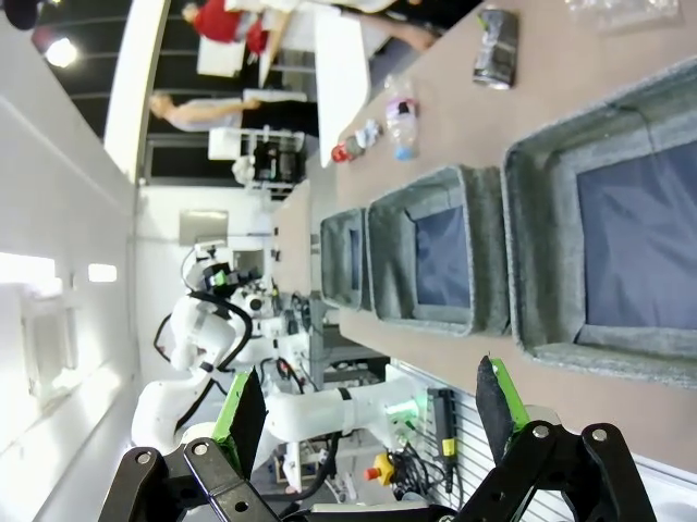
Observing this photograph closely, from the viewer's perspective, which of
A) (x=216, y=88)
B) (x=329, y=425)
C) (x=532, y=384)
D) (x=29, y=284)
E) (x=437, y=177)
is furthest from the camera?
(x=216, y=88)

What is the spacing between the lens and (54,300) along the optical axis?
8.546 feet

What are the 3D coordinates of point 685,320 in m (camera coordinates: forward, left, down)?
(0.255, -0.294, 0.044)

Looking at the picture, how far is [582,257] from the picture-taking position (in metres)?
0.373

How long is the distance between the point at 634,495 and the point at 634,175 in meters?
0.349

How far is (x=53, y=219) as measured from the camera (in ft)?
8.645

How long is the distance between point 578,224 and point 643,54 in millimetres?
200

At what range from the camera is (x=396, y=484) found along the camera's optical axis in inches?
41.65

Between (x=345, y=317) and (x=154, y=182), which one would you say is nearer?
(x=345, y=317)

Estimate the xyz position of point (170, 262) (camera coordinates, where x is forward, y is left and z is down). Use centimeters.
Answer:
(531.6, 251.8, -10.7)

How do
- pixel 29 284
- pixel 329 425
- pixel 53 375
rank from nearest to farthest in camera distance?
pixel 329 425 < pixel 29 284 < pixel 53 375

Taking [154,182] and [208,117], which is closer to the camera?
[208,117]

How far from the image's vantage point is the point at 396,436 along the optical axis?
3.220 ft

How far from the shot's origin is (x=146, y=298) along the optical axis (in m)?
5.217

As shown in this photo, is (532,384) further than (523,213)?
Yes

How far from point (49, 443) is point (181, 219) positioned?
12.422ft

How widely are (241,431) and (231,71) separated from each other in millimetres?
5830

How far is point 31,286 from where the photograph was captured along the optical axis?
219.1cm

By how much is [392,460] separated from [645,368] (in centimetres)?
97.2

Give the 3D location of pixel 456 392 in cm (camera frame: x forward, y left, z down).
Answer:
(85.4, -24.8, 27.6)

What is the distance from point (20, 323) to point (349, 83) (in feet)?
8.172

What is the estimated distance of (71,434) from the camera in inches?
99.35

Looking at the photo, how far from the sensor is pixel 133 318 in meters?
5.055
